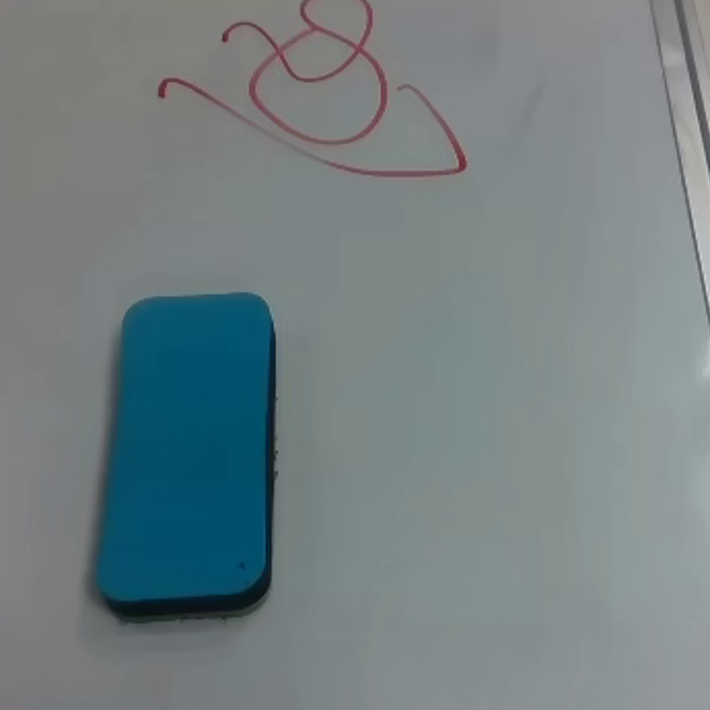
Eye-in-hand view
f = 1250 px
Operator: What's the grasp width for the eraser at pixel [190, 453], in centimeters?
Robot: 6.0 cm
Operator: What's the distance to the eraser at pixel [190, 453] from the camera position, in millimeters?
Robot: 450 mm
